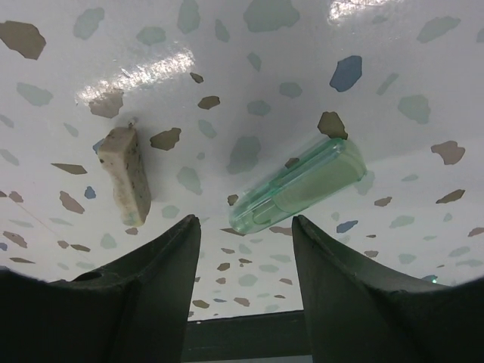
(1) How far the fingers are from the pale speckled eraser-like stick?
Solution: 2.4 inches.
